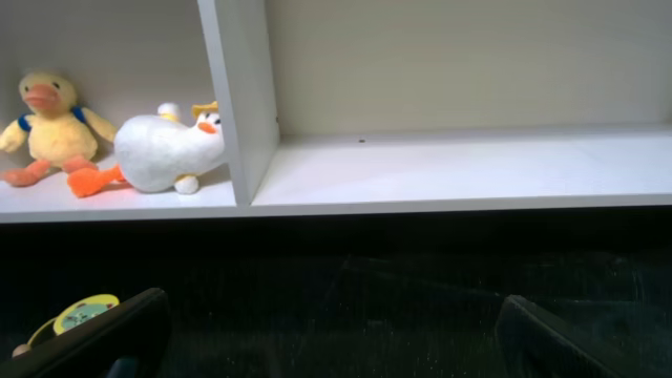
Input: For this photo, is the surface at (609,33) or the surface at (375,360) closer to the camera?
(1) the surface at (609,33) (2) the surface at (375,360)
Output: 2
Input: Checking: how far is the surface at (545,194) from my camera right now?
(1) 630 millimeters (2) 2613 millimeters (3) 1283 millimeters (4) 309 millimeters
Output: 4
Input: depth of the surface at (358,288)
(1) 186 millimeters (2) 349 millimeters (3) 99 millimeters (4) 657 millimeters
Output: 2
